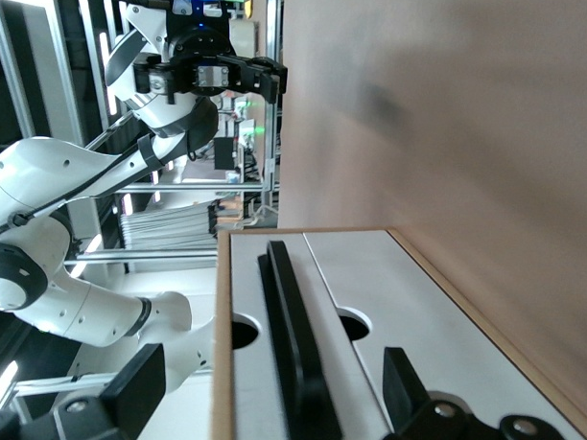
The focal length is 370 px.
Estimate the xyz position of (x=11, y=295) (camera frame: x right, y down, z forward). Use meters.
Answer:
(-0.406, 0.109, 0.538)

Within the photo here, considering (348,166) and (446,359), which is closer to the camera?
(446,359)

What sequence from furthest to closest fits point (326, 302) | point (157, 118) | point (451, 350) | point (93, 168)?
point (93, 168), point (157, 118), point (326, 302), point (451, 350)

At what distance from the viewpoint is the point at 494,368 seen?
228 millimetres

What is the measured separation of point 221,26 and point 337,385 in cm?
35.8

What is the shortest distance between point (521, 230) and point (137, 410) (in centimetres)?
24.3

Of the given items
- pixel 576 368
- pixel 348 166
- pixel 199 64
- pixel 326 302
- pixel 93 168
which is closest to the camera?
pixel 576 368

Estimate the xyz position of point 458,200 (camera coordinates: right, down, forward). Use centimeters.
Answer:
(14.0, -1.6, 31.0)

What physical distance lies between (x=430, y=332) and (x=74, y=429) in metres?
0.226

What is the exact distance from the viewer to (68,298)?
2.124ft

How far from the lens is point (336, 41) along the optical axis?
635 millimetres

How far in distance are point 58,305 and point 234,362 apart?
1.786 feet

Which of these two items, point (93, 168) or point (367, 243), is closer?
point (367, 243)

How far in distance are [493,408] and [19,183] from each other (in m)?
0.572

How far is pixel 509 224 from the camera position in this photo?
25.2cm

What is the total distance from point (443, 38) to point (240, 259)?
273mm

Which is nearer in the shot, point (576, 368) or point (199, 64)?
point (576, 368)

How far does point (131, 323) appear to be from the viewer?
0.758m

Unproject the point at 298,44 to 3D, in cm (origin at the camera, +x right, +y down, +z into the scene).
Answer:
(1.4, -45.5, 95.6)

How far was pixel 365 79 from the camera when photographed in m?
0.511

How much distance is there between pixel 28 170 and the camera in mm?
486

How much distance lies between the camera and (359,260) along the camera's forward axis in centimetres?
35.9

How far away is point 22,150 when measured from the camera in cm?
49.0
